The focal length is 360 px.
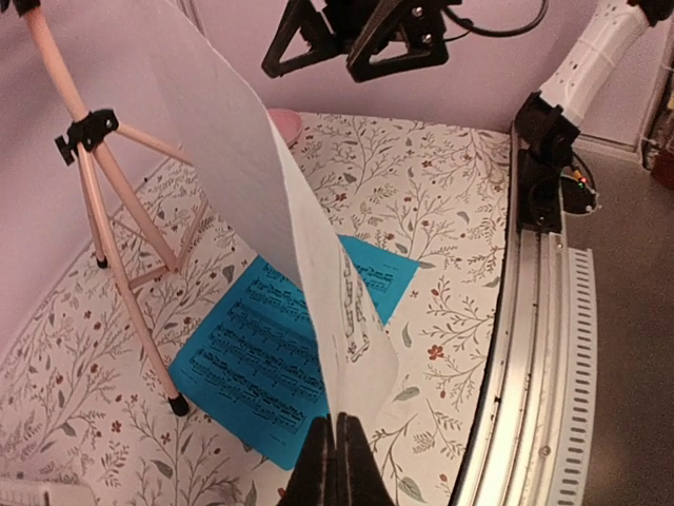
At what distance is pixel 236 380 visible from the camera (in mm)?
383

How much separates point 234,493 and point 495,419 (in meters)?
0.275

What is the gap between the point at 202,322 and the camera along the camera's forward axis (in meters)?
0.443

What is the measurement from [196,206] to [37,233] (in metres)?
0.322

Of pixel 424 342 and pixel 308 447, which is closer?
pixel 308 447

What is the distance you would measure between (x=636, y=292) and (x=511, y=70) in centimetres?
45.9

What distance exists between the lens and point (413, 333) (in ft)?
1.282

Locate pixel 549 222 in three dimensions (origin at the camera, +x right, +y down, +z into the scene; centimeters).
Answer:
(30.7, -3.7, 45.0)

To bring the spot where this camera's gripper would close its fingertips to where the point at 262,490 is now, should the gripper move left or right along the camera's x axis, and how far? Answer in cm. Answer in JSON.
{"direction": "left", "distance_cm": 7.1}

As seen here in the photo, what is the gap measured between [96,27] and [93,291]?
0.513 meters

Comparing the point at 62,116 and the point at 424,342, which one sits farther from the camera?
the point at 62,116

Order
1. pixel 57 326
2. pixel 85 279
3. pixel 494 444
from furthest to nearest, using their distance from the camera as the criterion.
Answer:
pixel 85 279 > pixel 57 326 > pixel 494 444

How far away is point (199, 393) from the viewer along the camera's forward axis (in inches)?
14.78

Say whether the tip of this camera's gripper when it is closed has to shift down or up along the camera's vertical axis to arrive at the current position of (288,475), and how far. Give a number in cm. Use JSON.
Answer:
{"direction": "down", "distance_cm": 17.3}

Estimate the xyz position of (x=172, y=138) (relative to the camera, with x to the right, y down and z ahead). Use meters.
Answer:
(-0.392, -0.266, 0.783)

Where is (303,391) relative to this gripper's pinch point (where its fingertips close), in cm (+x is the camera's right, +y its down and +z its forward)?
(-3.3, 10.2, 27.1)

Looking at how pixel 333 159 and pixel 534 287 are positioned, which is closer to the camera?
pixel 534 287

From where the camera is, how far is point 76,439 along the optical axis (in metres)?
0.342

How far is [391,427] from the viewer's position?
324 millimetres

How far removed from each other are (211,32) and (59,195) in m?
0.528

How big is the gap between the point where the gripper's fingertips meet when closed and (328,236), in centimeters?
5.5

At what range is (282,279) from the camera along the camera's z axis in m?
0.470

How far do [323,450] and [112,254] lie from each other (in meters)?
0.322

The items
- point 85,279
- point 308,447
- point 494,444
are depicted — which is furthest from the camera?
point 85,279

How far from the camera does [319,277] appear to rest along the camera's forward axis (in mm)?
93

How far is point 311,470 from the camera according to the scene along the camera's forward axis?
6.6 centimetres

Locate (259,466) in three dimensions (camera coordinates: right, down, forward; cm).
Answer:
(-7.6, 22.1, 31.4)
